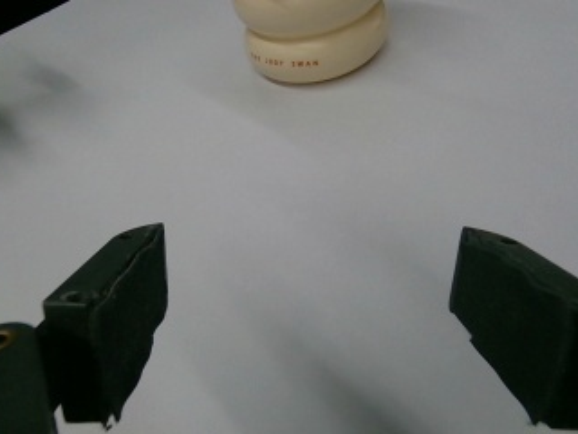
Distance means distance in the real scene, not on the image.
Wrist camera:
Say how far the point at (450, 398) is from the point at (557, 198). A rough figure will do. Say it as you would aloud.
Ten centimetres
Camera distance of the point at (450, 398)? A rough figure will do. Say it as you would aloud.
Thirteen centimetres
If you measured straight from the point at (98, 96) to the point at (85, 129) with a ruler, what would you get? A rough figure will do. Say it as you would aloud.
Five centimetres
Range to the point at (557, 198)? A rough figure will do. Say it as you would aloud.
Eighteen centimetres
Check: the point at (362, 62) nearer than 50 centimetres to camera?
Yes
